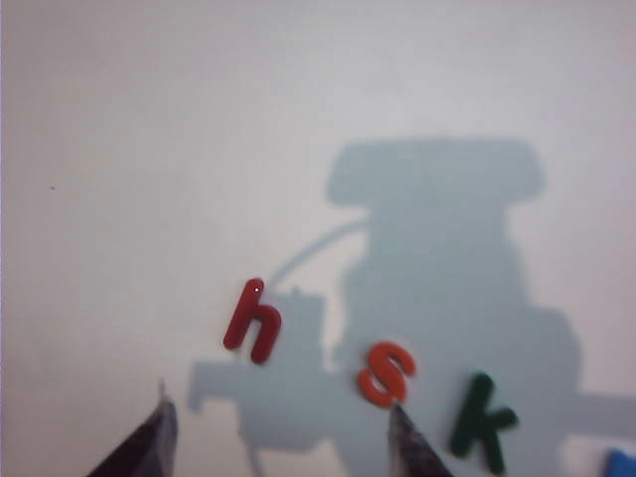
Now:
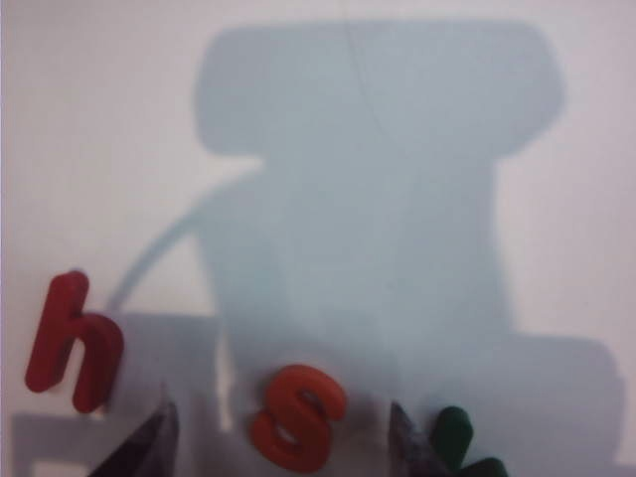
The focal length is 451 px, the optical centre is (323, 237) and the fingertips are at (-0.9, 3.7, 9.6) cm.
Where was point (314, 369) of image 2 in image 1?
[398, 344]
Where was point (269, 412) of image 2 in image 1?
[369, 370]
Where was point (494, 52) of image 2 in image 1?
[501, 158]
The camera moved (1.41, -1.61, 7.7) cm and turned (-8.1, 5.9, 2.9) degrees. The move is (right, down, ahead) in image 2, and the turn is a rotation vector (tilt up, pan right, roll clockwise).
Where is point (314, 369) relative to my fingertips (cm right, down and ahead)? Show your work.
Same point in image 1: (398, 344)
Lens distortion: small
Corrected for the turn = (398, 344) rotated by (8.1, -5.9, -2.9) degrees = (353, 275)
Parallax in y = 275 − 369 = -94 px
Pixels from centre = 275 − 237 = 38 px
Depth = (focal length × move down − pixels from centre × move ahead) ÷ parallax = (451 × (-1.61) − 38 × 7.7) ÷ (-94) = (-726.11 − 292.6) ÷ (-94) = -1018.71 ÷ (-94) = 10.8 cm
Right of the camera = (x − centre x) × depth ÷ focal length = (314 − 323) × 10.8 ÷ 451 = -0.2 cm
Down from the camera = (y − centre y) × depth ÷ focal length = (369 − 237) × 10.8 ÷ 451 = 3.2 cm
From the fingertips = (right, down, depth) − fingertips = (-0.2, 3.2, 10.8) − (-0.9, 3.7, 9.6) = (0.7, -0.5, 1.2) cm
Would the fingertips close on that exact spot? maybe
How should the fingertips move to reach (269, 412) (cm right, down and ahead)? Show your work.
Same point in image 1: (369, 370)
Lens distortion: small
Corrected for the turn = (369, 370) rotated by (8.1, -5.9, -2.9) degrees = (327, 301)
Parallax in y = 301 − 412 = -111 px
Pixels from centre = 301 − 237 = 64 px
Depth = (focal length × move down − pixels from centre × move ahead) ÷ parallax = (451 × (-1.61) − 64 × 7.7) ÷ (-111) = (-726.11 − 492.8) ÷ (-111) = -1218.91 ÷ (-111) = 11.0 cm
Right of the camera = (x − centre x) × depth ÷ focal length = (269 − 323) × 11.0 ÷ 451 = -1.3 cm
Down from the camera = (y − centre y) × depth ÷ focal length = (412 − 237) × 11.0 ÷ 451 = 4.3 cm
From the fingertips = (right, down, depth) − fingertips = (-1.3, 4.3, 11.0) − (-0.9, 3.7, 9.6) = (-0.4, 0.6, 1.4) cm
Would the fingertips close on that exact spot? maybe
